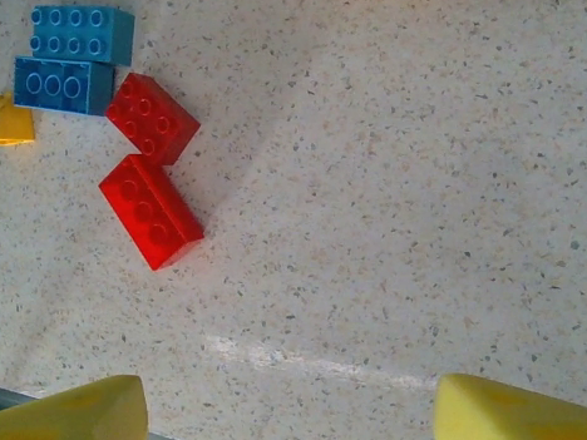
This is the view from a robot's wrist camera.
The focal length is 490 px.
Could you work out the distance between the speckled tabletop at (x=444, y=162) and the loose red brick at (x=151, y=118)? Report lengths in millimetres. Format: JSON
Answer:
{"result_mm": 163}
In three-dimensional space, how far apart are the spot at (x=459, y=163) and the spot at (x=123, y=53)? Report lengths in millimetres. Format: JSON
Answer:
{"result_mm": 206}
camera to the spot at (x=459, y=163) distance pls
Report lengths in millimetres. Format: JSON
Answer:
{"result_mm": 241}
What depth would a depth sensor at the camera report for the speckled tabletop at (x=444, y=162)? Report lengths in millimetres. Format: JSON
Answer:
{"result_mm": 243}
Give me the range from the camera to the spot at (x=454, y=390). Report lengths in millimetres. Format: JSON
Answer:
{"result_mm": 84}
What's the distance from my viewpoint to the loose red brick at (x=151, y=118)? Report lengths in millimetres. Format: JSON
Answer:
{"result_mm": 279}
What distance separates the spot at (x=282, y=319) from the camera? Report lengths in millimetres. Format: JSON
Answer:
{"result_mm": 285}
